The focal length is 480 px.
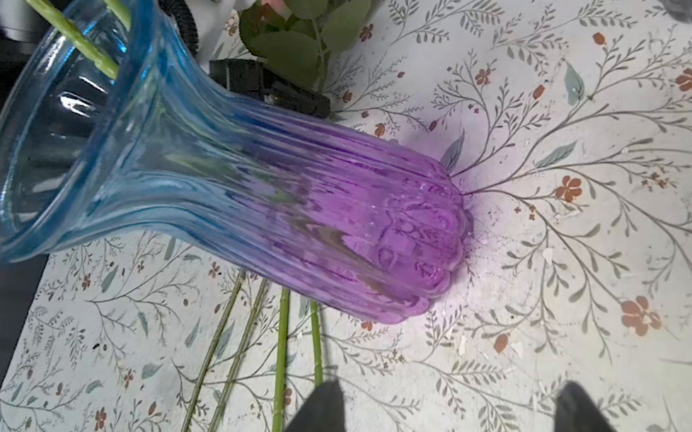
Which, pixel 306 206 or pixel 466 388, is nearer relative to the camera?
pixel 306 206

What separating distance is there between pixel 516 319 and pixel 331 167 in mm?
140

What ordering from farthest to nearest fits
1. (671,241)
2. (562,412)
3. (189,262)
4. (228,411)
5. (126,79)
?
1. (189,262)
2. (228,411)
3. (671,241)
4. (126,79)
5. (562,412)

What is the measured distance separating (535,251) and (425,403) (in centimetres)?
11.0

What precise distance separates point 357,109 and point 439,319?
185mm

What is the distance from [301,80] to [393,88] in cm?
9.2

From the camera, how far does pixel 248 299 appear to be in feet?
1.459

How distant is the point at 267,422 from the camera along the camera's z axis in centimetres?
39.5

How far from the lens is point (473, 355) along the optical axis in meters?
0.291

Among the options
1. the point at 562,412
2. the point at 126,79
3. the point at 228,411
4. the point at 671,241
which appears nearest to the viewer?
the point at 562,412

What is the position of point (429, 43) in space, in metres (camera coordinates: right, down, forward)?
(0.068, -0.133, 0.372)

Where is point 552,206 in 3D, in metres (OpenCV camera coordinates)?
(0.126, -0.005, 0.273)

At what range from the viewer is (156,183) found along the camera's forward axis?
6.99 inches

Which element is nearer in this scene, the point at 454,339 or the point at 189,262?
the point at 454,339

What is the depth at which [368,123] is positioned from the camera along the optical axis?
15.69 inches

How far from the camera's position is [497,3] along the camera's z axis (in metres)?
0.333

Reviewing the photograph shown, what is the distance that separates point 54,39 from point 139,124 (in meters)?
0.088

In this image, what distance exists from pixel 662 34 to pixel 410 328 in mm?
238

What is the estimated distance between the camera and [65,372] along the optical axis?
0.618 m

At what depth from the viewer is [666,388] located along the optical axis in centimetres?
21.6

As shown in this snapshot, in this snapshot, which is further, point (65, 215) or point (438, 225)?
point (438, 225)

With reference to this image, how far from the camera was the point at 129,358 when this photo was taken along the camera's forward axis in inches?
21.25

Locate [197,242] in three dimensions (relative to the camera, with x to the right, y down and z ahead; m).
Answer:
(-0.059, 0.008, 0.221)
